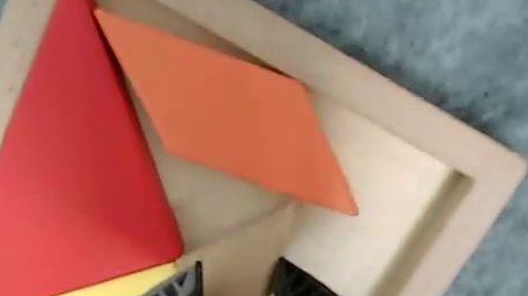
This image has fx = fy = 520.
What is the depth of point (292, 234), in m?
0.117
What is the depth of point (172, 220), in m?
0.115
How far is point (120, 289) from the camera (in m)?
0.120
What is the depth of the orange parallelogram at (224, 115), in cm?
10.7
